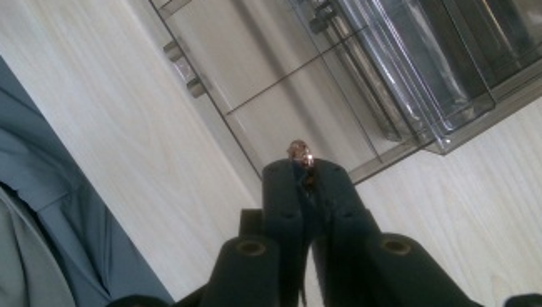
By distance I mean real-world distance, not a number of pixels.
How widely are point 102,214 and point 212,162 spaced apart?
0.496 ft

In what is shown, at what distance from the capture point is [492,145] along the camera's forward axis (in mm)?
296

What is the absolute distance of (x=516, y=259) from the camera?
309 mm

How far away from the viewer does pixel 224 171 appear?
0.31 metres

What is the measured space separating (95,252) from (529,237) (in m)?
0.41

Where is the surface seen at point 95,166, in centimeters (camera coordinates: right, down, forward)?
(-15.1, 1.1, 31.0)

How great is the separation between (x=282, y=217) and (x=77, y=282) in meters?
0.36

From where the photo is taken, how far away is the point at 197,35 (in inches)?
11.62

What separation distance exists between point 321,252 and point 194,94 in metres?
0.16

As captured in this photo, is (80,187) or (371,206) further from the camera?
(80,187)

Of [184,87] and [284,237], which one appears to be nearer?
[284,237]

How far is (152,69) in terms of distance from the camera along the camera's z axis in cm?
30.0

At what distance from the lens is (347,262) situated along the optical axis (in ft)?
0.25

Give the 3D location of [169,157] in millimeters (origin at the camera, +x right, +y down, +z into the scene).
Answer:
(-87, 4, 308)

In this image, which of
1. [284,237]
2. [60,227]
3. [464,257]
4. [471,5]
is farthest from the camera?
[60,227]

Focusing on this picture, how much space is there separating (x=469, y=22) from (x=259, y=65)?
16.7 centimetres

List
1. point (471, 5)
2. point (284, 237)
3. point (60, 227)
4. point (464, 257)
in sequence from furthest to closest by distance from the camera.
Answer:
point (60, 227)
point (464, 257)
point (471, 5)
point (284, 237)

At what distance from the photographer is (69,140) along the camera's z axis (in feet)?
1.01

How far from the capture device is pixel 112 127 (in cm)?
30.7

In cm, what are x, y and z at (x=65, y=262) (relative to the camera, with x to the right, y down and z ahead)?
(-20.5, 10.9, 35.5)

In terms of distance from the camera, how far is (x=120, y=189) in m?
0.31

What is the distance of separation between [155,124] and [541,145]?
318 mm

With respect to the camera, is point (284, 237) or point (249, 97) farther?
point (249, 97)
